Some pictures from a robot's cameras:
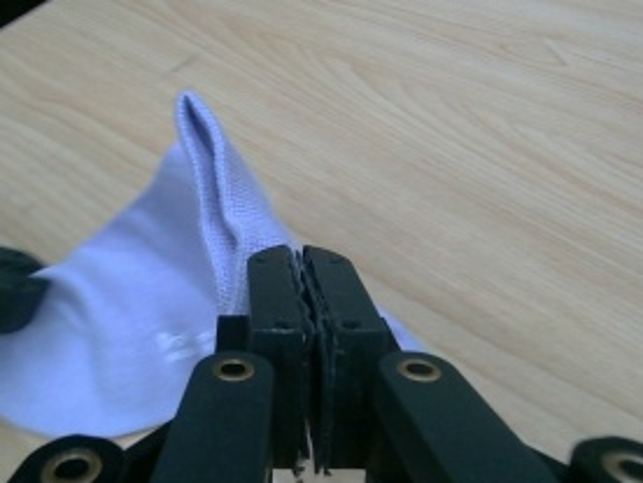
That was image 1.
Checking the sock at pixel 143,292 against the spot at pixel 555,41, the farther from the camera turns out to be the spot at pixel 555,41.
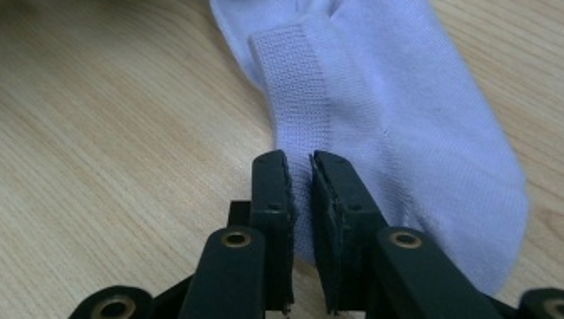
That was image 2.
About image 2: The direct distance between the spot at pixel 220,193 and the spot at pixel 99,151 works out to 1.8 inches.
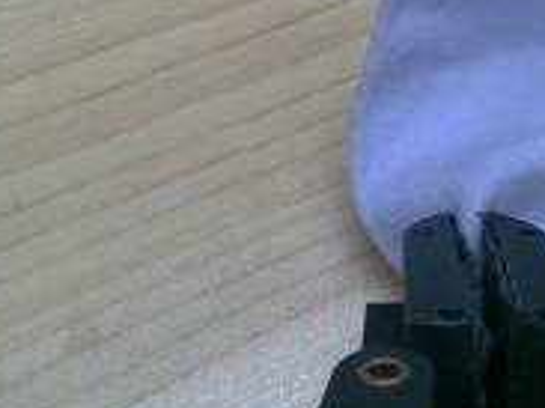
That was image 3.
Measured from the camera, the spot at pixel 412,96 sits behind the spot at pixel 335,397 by 1.8 inches.
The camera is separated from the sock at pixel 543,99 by 4.4 inches.
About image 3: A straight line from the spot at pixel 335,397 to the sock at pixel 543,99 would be 2.9 inches long.
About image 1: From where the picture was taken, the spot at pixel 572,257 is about 7.5 inches away.
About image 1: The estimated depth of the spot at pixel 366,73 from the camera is 10.3 inches.
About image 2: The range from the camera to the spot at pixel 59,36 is 5.6 inches.
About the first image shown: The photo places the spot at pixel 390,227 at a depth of 8.0 inches.
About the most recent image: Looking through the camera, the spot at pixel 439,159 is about 4.2 inches away.
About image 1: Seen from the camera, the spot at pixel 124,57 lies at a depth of 11.3 inches.
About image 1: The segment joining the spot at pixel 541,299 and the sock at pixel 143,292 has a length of 5.4 inches.
